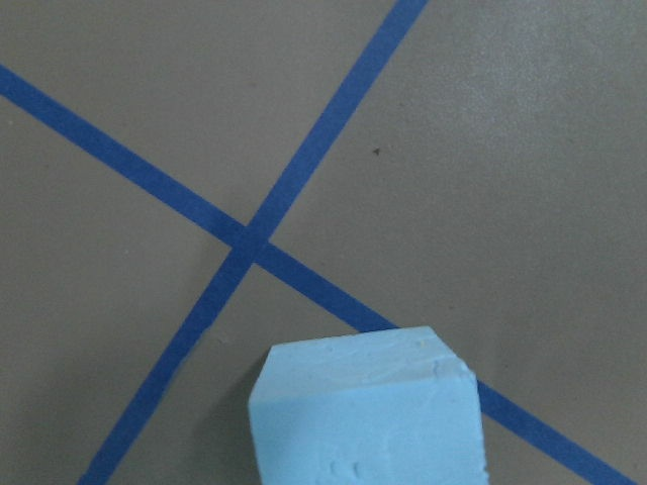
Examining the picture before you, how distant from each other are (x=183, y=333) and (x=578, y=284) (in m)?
0.151

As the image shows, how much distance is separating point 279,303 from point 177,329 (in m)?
0.041

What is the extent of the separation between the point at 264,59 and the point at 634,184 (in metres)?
0.145

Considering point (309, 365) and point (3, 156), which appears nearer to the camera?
point (309, 365)

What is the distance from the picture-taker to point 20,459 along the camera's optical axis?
0.184 meters

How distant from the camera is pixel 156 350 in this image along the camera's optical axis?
0.180 meters

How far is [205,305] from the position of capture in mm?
178

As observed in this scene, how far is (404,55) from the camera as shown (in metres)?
0.171

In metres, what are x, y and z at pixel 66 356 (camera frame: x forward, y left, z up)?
(0.181, 0.100, -0.045)

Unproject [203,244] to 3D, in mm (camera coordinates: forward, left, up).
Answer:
(177, 45, -1)

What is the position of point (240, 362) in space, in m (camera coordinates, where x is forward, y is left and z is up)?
(0.179, 0.032, -0.047)

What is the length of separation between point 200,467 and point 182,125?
0.432 ft

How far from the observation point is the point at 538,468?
179mm

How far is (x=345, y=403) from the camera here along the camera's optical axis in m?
0.115

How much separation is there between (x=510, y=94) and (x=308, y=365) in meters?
0.121

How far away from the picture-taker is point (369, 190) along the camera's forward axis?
0.571ft

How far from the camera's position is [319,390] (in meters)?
0.117

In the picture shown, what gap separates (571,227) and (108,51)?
0.185 meters

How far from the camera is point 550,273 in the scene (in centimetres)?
17.5
